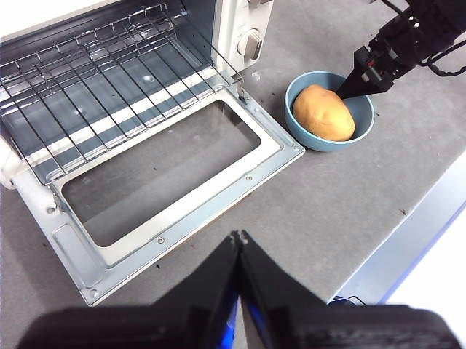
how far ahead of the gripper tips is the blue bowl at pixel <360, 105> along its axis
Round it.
36cm
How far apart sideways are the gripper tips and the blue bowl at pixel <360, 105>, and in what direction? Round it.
17cm right
